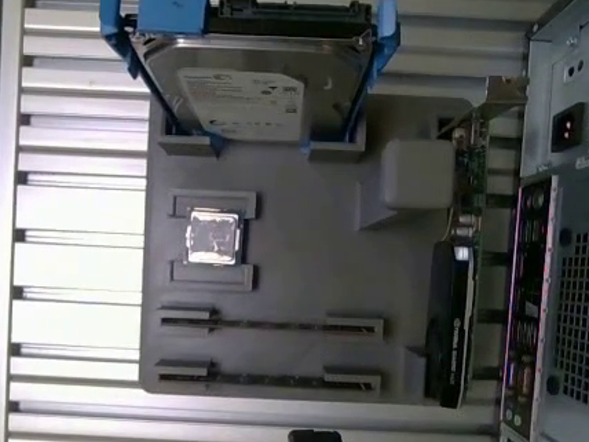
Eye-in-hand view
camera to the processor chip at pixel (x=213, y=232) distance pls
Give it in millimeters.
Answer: Approximately 350 millimeters.
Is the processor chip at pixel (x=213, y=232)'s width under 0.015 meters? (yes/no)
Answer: No
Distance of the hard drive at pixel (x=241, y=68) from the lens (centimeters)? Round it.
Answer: 24 centimeters from the camera.
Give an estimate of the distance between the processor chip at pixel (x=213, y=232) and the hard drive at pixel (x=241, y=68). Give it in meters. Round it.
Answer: Just about 0.13 meters.
